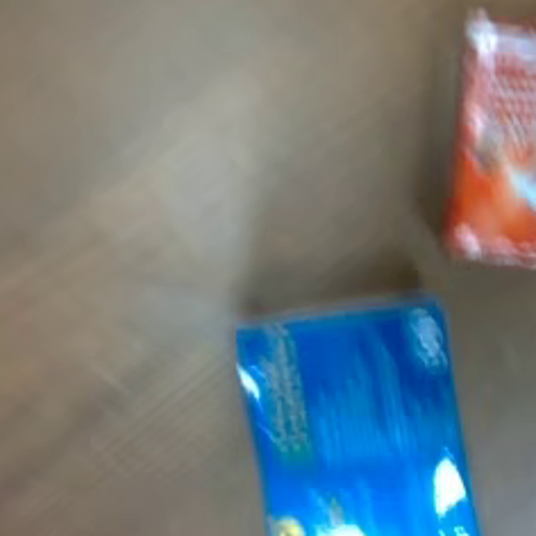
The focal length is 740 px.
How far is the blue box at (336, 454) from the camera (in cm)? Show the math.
Actual span ≈ 7.7 cm
Endpoints: (261, 467), (460, 435)
Span in pixels = √((460 - 261)² + (467 - 435)²) = 202 px
Distance = focal length · actual span / span in pixels = 740 · 7.7 / 202 = 28.2 cm
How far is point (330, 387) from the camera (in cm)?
28.1
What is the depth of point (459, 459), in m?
0.28
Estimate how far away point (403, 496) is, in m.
0.28
